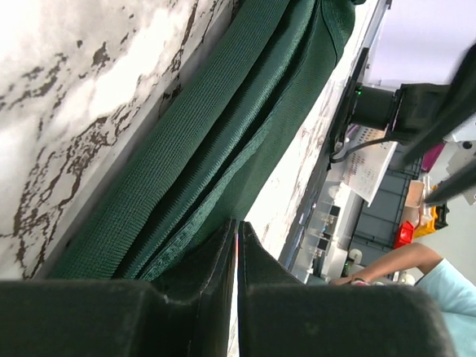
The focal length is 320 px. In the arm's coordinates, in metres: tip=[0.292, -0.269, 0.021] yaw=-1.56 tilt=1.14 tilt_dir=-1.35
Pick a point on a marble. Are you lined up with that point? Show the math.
Marble: at (81, 59)
Going straight down, the gripper lands at: (219, 222)
Offset right in the picture ≈ -0.049 m
Offset up in the picture ≈ 0.090 m
Picture right, in the arm's axes = (cos(yaw), sin(yaw)) = (cos(-1.56), sin(-1.56)) = (0.011, -1.000)
Picture up, in the arm's axes = (-sin(yaw), cos(yaw)) = (1.000, 0.011)
Move = offset right · picture right + offset up · picture up = -0.049 · (0.011, -1.000) + 0.090 · (1.000, 0.011) = (0.089, 0.050) m
Goal = tip + move = (0.292, -0.269) + (0.089, 0.050) = (0.381, -0.219) m
Length of the move = √(0.089² + 0.050²) = 0.102 m
Lined up (within 0.02 m)? 0.102 ≥ 0.02, so no
